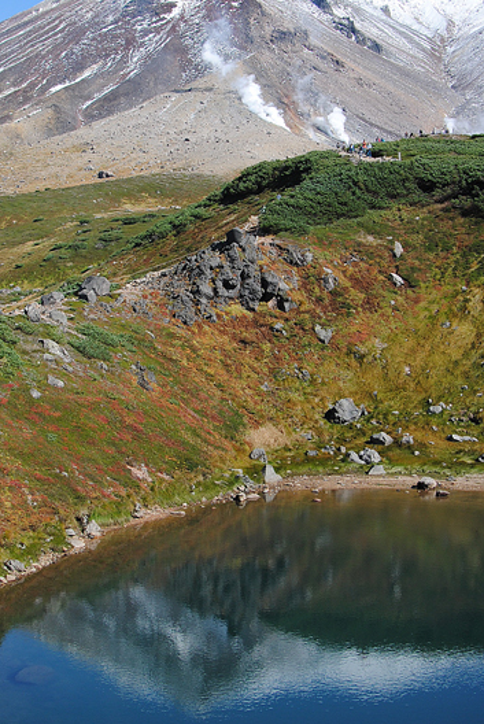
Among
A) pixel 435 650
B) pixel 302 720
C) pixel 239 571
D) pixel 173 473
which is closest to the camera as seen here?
pixel 302 720

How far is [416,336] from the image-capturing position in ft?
165

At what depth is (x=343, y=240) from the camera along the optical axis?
5722 centimetres

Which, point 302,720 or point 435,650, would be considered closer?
point 302,720

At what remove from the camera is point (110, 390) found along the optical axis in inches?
1487

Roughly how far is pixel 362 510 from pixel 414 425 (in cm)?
1106

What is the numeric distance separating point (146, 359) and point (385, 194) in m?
31.7

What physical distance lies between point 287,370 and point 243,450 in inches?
317

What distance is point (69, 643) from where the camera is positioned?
22.2 metres

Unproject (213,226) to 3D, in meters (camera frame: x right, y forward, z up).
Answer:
(-2.58, 66.01, 12.12)

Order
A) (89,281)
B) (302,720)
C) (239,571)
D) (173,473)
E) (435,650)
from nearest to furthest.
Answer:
(302,720)
(435,650)
(239,571)
(173,473)
(89,281)

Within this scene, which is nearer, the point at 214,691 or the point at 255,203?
the point at 214,691

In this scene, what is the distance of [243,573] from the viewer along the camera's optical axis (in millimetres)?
27641

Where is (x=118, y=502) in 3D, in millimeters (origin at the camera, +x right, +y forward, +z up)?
(-5202, 31475, -5904)

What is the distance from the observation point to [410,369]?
1877 inches

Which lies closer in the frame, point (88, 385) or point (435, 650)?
point (435, 650)

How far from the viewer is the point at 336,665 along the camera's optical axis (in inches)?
847

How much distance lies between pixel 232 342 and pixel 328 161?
108 ft

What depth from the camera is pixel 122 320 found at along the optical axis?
45749 millimetres

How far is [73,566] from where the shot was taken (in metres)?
26.7

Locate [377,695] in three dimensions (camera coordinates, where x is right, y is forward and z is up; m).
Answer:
(3.56, 20.02, -8.75)

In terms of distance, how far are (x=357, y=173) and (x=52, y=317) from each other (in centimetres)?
3515

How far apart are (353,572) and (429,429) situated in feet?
57.5
